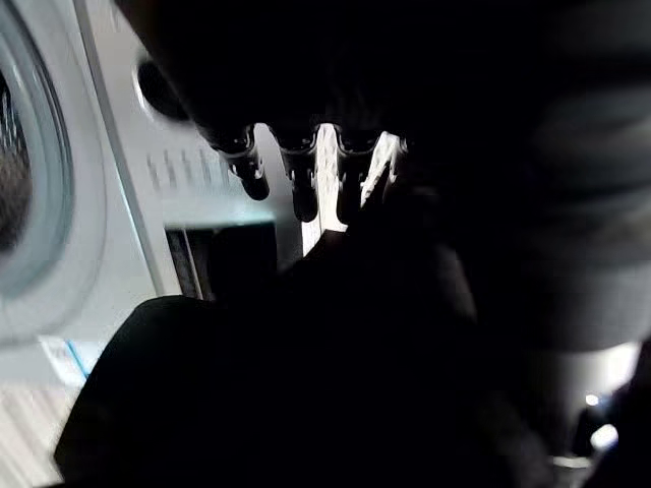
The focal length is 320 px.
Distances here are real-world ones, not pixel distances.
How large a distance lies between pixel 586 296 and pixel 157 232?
0.28 metres

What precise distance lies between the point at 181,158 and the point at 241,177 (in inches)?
3.63

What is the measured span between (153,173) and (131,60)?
0.236 ft

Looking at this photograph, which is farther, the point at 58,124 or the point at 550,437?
the point at 58,124

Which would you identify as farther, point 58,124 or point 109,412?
point 58,124

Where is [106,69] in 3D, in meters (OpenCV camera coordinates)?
(-0.149, -0.127, 0.207)

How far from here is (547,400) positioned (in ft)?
0.29

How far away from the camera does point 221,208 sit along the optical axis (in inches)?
9.71

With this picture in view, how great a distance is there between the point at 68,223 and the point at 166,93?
0.471ft

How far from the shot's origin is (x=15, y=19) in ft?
0.64

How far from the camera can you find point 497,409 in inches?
3.15

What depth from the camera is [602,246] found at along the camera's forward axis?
57mm

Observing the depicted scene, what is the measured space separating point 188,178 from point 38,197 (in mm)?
130

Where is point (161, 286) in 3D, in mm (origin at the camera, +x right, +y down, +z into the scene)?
(-152, 20, 282)

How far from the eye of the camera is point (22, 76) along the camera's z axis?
0.21 metres

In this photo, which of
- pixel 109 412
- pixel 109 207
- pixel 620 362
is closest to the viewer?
pixel 620 362

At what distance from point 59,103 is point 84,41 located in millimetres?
48

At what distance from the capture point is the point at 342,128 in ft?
0.28

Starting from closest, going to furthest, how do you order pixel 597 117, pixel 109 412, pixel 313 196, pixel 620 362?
pixel 597 117, pixel 620 362, pixel 109 412, pixel 313 196

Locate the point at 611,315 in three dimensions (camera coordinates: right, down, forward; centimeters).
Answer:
(5.9, 1.1, 6.7)

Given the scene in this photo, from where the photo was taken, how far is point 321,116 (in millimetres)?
76

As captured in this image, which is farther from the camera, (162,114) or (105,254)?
(105,254)

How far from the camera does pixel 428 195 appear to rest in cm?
15.6
